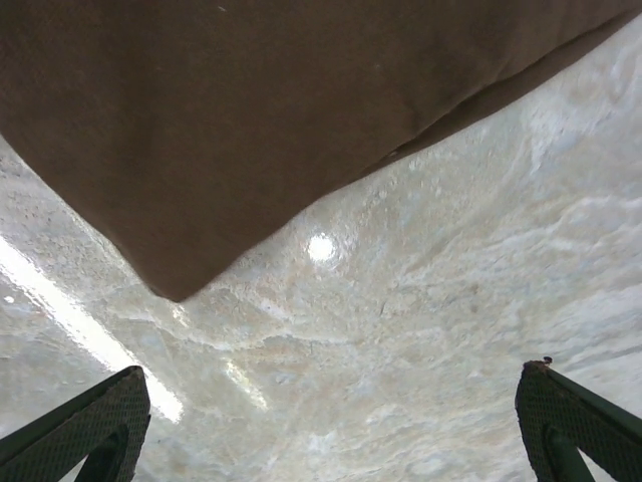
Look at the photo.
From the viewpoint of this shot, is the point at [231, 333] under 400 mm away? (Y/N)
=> Y.
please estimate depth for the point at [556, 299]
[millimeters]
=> Approx. 275 mm.
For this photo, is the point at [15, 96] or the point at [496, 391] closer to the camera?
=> The point at [15, 96].
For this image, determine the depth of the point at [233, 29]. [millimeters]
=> Approx. 186 mm.
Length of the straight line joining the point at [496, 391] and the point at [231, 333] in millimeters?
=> Approx. 185 mm.
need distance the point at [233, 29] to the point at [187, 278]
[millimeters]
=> Approx. 125 mm.
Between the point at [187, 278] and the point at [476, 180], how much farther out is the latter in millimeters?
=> Approx. 40 mm.
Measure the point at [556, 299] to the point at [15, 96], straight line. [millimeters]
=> Approx. 334 mm.
